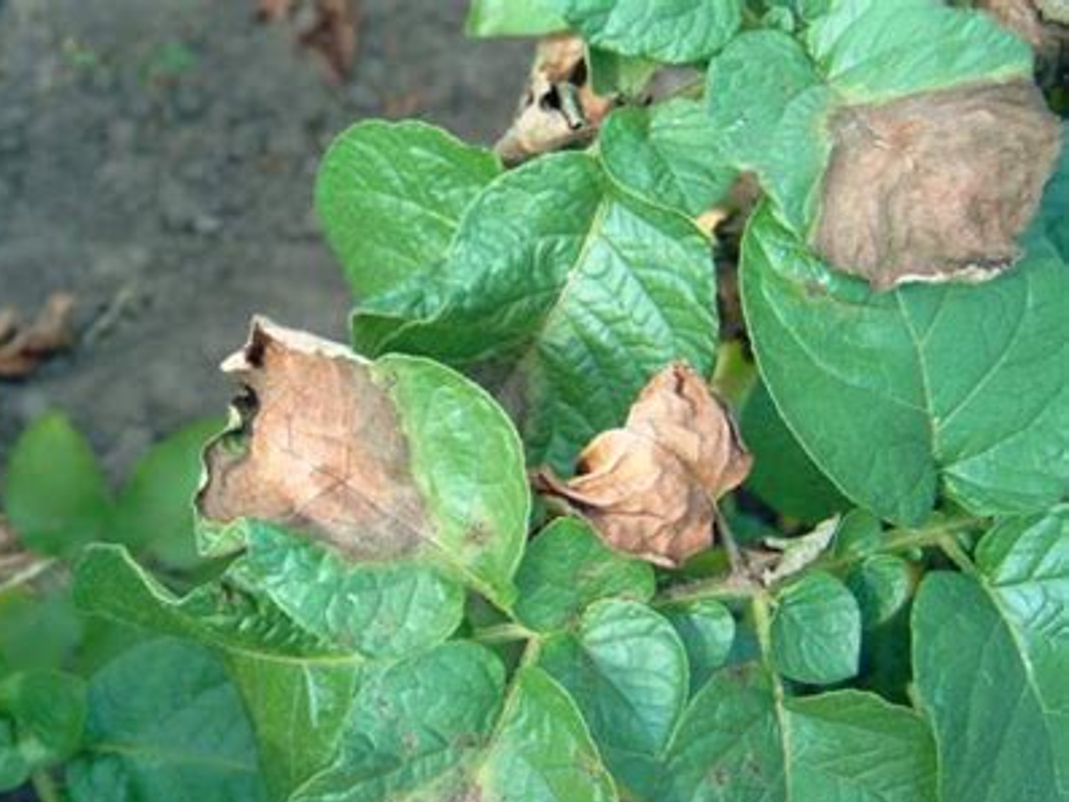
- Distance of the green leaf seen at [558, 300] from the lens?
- 50 centimeters
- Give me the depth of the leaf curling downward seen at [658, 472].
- 46 centimeters
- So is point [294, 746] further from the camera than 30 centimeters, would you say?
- yes
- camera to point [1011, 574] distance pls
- 48 centimeters
